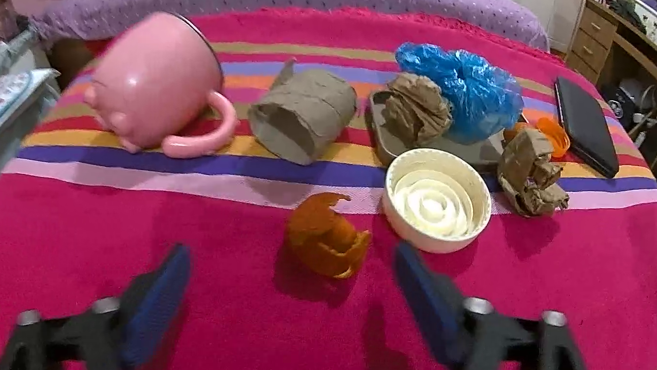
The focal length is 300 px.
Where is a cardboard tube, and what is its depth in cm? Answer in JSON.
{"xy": [301, 116], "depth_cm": 15.1}
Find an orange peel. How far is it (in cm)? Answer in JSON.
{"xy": [327, 242], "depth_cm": 12.0}
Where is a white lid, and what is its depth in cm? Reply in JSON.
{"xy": [436, 206], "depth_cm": 14.4}
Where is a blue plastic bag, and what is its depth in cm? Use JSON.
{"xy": [465, 87], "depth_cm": 16.4}
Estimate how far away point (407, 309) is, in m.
0.115
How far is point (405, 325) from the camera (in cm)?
11.0
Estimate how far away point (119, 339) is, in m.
0.057
